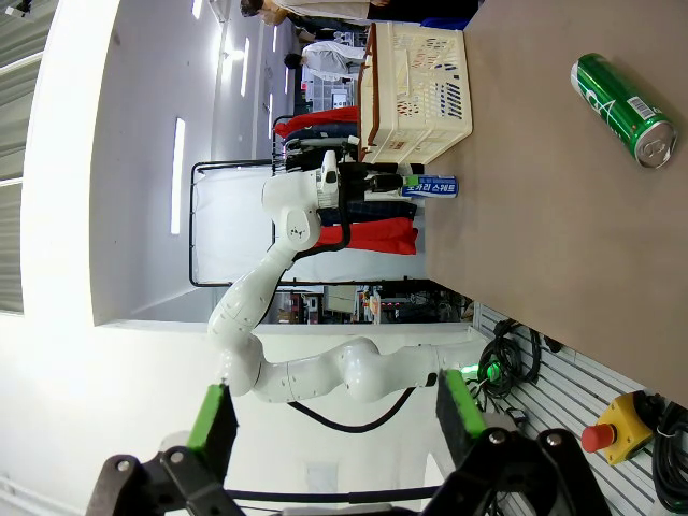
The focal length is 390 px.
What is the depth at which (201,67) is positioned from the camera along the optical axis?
141.79 inches

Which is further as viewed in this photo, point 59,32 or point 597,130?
point 59,32

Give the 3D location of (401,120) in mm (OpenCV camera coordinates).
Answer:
(116, -295, 729)

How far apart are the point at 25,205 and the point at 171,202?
57.25 inches

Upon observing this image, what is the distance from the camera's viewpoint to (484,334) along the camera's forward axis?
101.7cm

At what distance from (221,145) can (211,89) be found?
0.82m

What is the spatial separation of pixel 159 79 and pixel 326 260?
207.5 centimetres

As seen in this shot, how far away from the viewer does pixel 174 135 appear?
315.5cm

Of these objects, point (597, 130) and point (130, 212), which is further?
point (130, 212)

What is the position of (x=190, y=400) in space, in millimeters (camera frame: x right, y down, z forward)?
(-885, 767, 2021)

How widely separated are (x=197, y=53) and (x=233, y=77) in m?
1.46

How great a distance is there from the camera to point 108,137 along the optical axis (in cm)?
207.9

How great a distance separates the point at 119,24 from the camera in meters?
1.90

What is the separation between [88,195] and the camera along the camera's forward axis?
1.93m

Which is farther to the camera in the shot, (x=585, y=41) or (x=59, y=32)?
(x=59, y=32)

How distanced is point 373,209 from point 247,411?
4.465 feet

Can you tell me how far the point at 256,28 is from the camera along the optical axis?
5586 millimetres

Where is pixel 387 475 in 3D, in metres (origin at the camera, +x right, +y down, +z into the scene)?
(0.271, 1.287, 2.139)

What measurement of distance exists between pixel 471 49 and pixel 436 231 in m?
0.50

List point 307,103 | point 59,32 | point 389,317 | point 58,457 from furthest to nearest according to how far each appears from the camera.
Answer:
point 307,103 → point 389,317 → point 58,457 → point 59,32

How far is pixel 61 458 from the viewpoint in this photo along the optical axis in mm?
2002

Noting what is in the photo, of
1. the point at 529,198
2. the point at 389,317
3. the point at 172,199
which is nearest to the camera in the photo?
the point at 529,198

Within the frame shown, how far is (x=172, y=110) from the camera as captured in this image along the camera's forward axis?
3.04m
